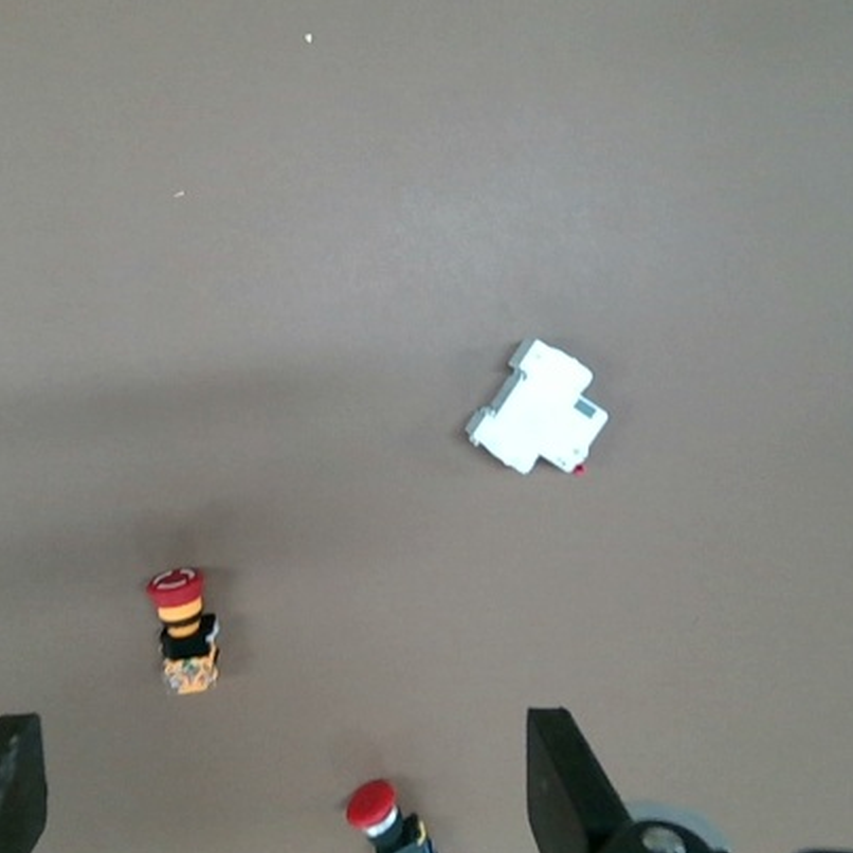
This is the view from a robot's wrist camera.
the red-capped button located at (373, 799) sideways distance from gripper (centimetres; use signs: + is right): 4
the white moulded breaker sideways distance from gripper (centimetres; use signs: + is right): 14
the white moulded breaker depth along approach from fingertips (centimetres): 36
